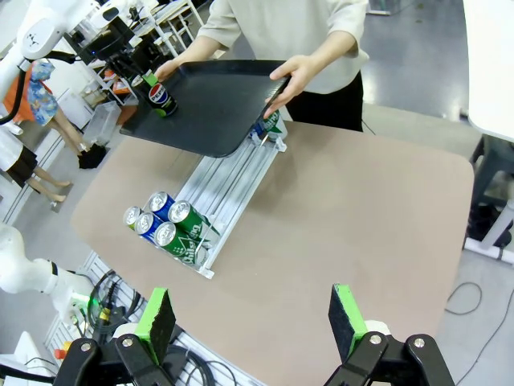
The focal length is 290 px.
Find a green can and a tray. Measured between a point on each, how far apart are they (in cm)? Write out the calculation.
Green can: pixel (172, 239), depth ~ 53.4 cm
Tray: pixel (220, 96), depth ~ 64.2 cm
Gap in the image plane ~ 32.2 cm
Depth gap = 64.2 - 53.4 = 10.8 cm
Total distance = sqrt(gap in the image plane**2 + depth gap**2) = sqrt(32.2**2 + 10.8**2) = 34.0 cm
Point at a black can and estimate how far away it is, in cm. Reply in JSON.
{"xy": [156, 94], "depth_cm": 60.6}
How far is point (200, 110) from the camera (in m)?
0.64
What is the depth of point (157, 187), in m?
0.85
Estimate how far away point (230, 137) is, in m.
0.54
